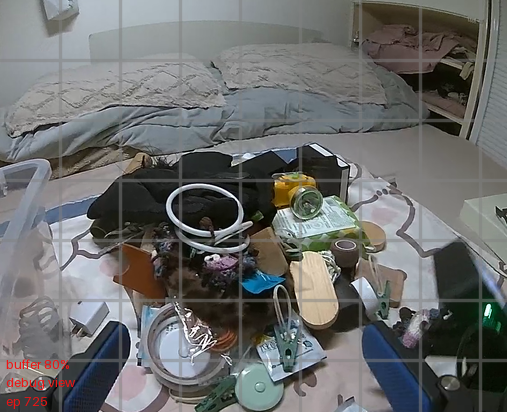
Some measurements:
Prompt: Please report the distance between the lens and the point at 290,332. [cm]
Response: 26.9 centimetres.

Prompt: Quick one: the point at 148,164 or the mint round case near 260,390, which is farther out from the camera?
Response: The point at 148,164.

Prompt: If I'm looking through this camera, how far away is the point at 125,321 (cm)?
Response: 30.8 centimetres.

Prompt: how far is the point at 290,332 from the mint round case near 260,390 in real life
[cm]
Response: 6.9 centimetres.

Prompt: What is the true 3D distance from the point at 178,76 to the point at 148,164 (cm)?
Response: 39.5 centimetres.

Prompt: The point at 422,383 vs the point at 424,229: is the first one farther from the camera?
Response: No.

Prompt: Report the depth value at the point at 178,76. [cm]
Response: 76.9 centimetres.

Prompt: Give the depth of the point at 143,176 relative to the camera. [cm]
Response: 36.5 centimetres.

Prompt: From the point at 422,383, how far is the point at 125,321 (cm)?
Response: 34.3 centimetres.

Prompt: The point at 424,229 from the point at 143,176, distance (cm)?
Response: 48.8 centimetres.

